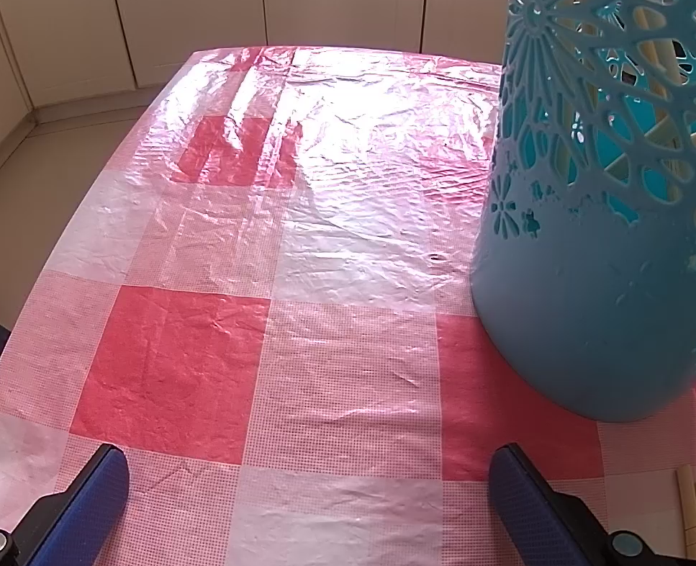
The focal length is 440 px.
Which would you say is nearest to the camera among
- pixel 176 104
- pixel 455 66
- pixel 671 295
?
pixel 671 295

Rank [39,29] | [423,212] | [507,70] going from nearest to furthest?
1. [507,70]
2. [423,212]
3. [39,29]

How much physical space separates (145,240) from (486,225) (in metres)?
0.119

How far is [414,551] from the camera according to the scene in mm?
95

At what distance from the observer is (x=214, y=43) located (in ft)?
3.071

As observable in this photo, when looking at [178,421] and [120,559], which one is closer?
[120,559]

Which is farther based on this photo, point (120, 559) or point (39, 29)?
point (39, 29)

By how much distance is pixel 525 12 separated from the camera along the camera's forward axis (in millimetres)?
79

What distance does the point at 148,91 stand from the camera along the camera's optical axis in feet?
3.363

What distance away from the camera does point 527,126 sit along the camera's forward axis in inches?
3.60

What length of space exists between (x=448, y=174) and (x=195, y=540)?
0.563ft

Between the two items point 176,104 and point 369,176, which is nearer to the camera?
point 369,176

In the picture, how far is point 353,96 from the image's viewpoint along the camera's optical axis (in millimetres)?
231

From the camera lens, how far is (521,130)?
0.095m

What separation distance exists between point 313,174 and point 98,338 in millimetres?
108

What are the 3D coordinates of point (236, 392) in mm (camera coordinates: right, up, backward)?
(-31, -31, -119)

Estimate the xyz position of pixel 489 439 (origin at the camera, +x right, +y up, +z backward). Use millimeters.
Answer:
(41, -43, -115)

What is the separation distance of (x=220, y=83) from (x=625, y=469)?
265 millimetres

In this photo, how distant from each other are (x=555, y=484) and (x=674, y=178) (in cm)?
8.8

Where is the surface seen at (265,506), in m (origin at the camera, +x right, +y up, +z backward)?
(-0.020, -0.056, -0.100)

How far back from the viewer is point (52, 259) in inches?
5.45

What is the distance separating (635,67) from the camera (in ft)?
0.185

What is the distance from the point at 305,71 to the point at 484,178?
0.130 metres
